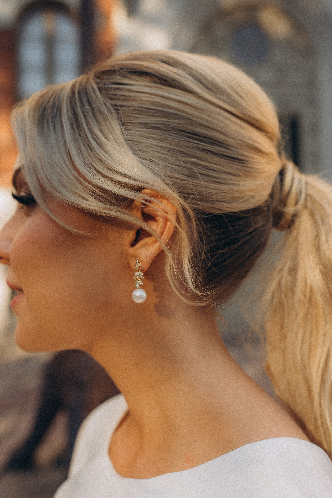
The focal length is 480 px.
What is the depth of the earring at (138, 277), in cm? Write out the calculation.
Edges: (137, 259), (137, 303)
Physical size ≈ 3.2 cm
Apparent size = 303 - 259 = 44 px
Depth = focal length * physical size / apparent size = 480 * 3.2 / 44 = 34.9 cm
